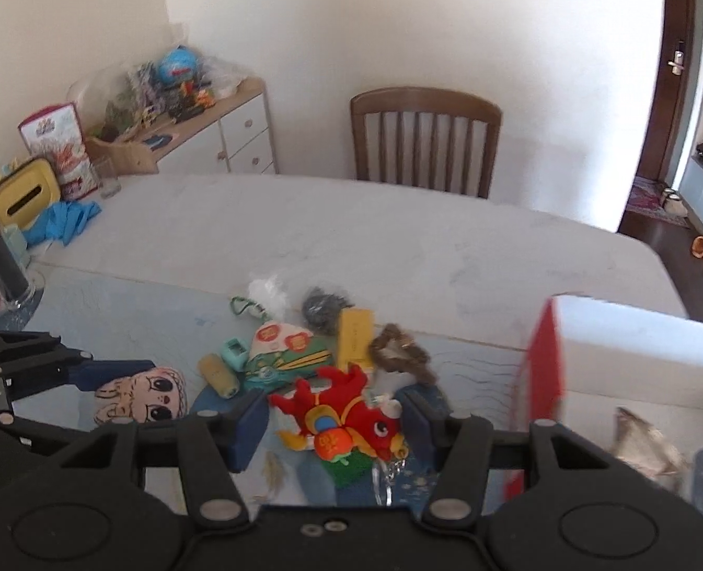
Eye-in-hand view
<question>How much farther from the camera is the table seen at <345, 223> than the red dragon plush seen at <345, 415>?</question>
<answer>41.7cm</answer>
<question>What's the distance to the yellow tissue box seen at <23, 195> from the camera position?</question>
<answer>57.7cm</answer>
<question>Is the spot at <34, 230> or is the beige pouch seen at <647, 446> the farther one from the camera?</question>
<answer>The spot at <34, 230></answer>
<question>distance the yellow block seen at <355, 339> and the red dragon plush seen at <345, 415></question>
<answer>21.7cm</answer>
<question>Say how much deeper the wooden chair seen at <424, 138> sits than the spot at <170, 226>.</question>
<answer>56.7cm</answer>
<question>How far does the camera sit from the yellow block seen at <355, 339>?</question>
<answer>34.5cm</answer>
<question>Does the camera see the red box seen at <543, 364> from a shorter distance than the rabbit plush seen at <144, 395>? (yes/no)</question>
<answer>No</answer>
